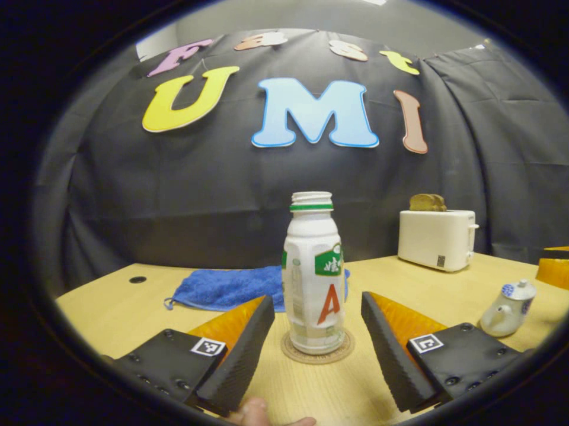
> I want to know how far the round coaster near 317,354 is from the camera.
Approximately 163 millimetres.
> What's the distance from my viewpoint to the tabletop near 442,290?
Approximately 260 millimetres.
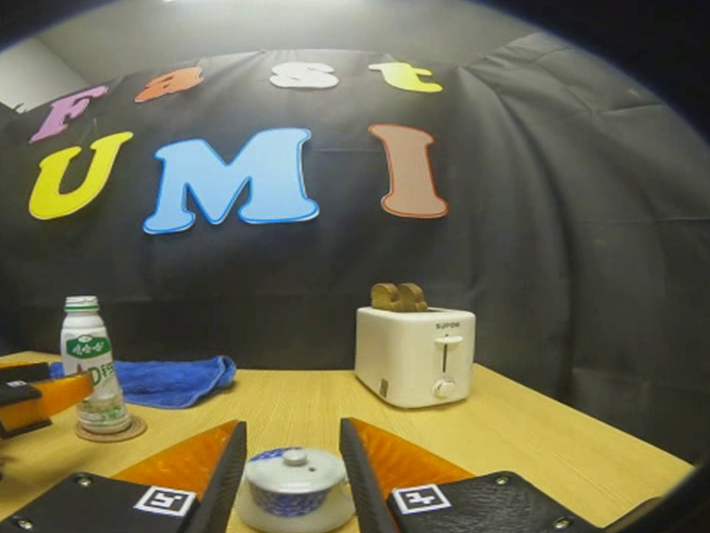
> I want to know how far the white toaster near 416,356 is from the camera.
Approximately 391 millimetres.
> What's the distance from my viewpoint to the teapot near 294,492?
Approximately 121 millimetres.
